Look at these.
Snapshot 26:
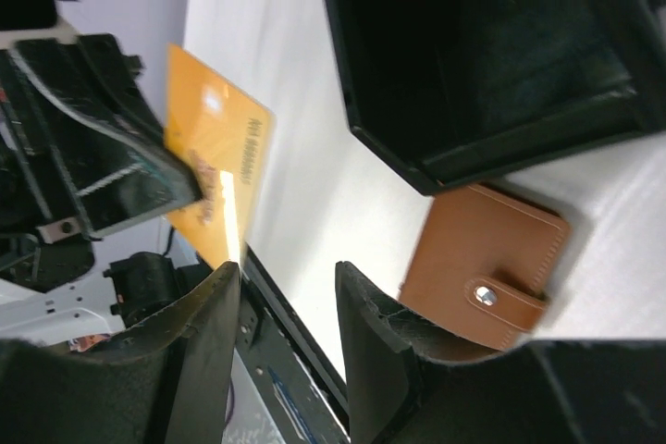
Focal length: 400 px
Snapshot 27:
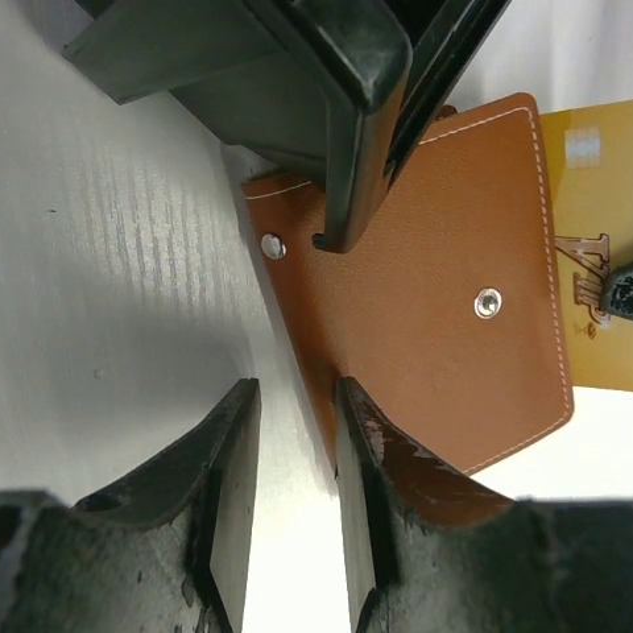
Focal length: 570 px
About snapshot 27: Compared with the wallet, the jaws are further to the left in the image.
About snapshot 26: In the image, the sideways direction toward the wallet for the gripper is right.
